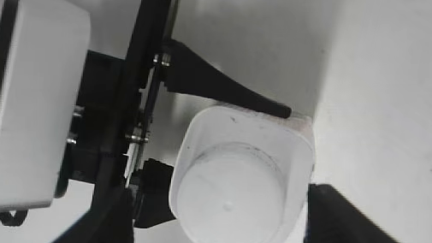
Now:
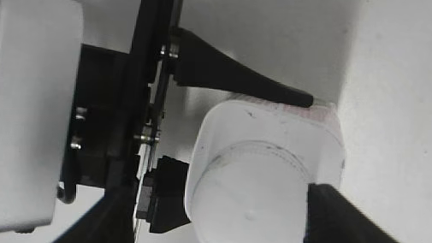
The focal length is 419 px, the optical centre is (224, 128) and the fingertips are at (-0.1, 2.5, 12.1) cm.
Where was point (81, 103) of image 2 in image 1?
[80, 102]
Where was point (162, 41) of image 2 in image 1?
[155, 50]
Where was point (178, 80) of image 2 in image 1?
[168, 86]
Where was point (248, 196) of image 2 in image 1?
[228, 187]
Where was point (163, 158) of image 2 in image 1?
[149, 160]
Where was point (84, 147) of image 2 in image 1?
[78, 143]
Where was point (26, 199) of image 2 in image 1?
[29, 183]
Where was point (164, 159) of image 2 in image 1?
[150, 161]
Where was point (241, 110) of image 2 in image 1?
[225, 115]
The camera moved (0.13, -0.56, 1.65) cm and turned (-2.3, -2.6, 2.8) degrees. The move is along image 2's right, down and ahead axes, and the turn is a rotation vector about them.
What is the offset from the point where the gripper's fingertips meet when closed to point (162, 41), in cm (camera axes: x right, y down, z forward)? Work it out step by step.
In image 1: (155, 50)
Lens distortion: small
Corrected for the turn = (155, 50) rotated by (2.3, 2.6, -2.8) degrees = (170, 36)
Disparity in x = 170 − 162 = 8 px, too small to triangulate
Depth by eye ≈ 18.0 cm
Right of the camera = (x − centre x) × depth / focal length = (162 − 224) × 18.0 / 419 = -2.7 cm
Down from the camera = (y − centre y) × depth / focal length = (41 − 128) × 18.0 / 419 = -3.7 cm
From the fingertips = (right, down, depth) − fingertips = (-2.7, -3.7, 18.0) − (-0.1, 2.5, 12.1) = (-2.6, -6.2, 5.9) cm
Between the fingers? no
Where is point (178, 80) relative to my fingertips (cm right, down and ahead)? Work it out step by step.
In image 1: (168, 86)
Lens distortion: small
Corrected for the turn = (168, 86) rotated by (2.3, 2.6, -2.8) degrees = (185, 72)
Disparity in y = 72 − 80 = -8 px, too small to triangulate
Depth by eye ≈ 17.8 cm
Right of the camera = (x − centre x) × depth / focal length = (178 − 224) × 17.8 / 419 = -2.0 cm
Down from the camera = (y − centre y) × depth / focal length = (80 − 128) × 17.8 / 419 = -2.0 cm
From the fingertips = (right, down, depth) − fingertips = (-2.0, -2.0, 17.8) − (-0.1, 2.5, 12.1) = (-1.9, -4.5, 5.7) cm
Between the fingers? no
